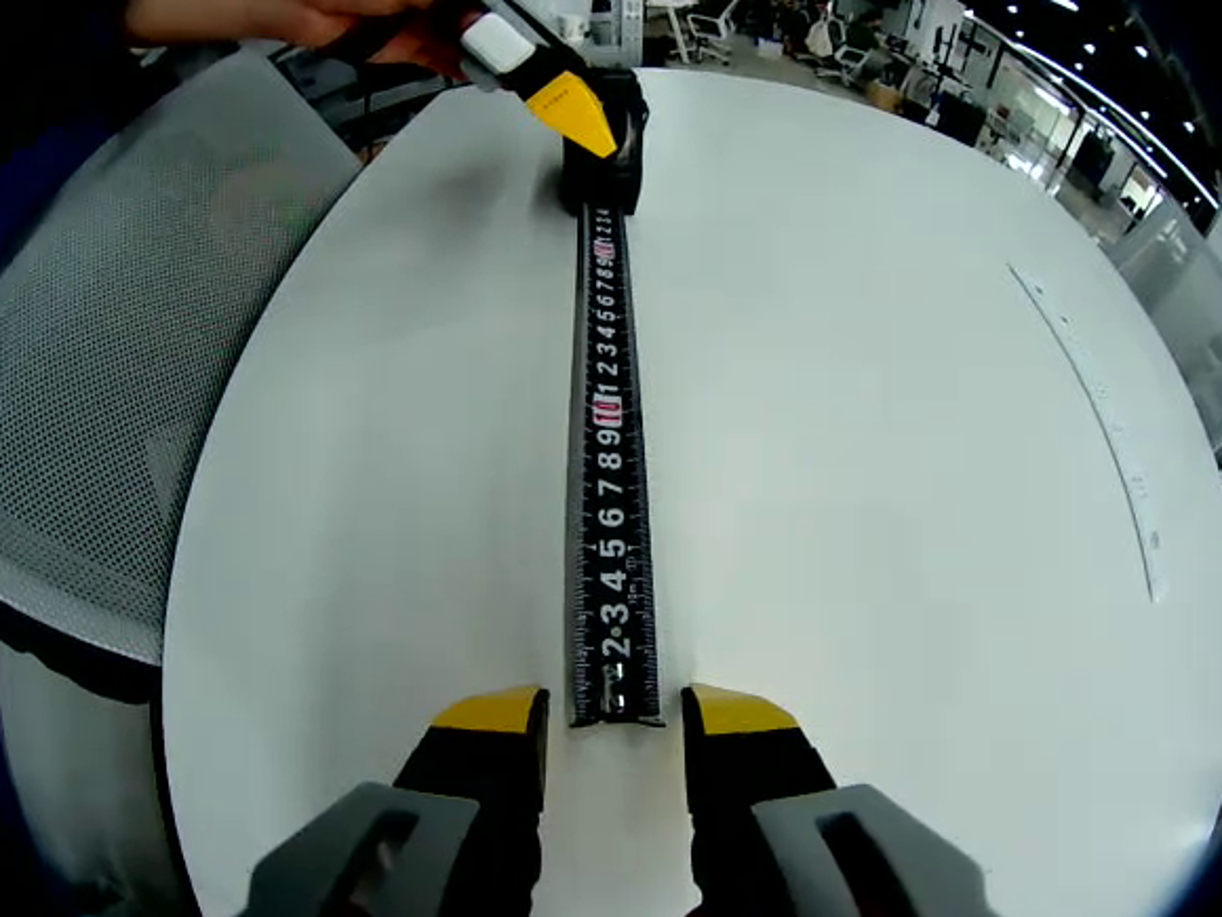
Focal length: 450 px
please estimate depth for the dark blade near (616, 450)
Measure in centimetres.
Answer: About 14.7 cm
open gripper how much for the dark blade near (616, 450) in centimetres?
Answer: About 2.4 cm
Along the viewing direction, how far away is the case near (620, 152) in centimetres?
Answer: About 19.7 cm
